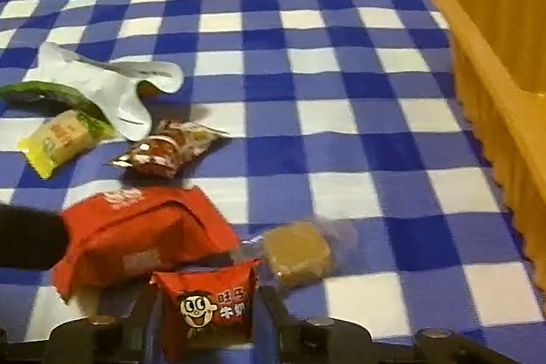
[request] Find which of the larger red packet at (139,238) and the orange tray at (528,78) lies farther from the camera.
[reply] The orange tray.
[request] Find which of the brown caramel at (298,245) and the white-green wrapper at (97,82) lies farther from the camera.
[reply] The white-green wrapper.
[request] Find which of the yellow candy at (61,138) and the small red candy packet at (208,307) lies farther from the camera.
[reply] The yellow candy.
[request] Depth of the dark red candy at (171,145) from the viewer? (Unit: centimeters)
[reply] Approximately 23.1 centimeters.
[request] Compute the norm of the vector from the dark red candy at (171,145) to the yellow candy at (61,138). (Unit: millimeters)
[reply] Approximately 59 millimeters.
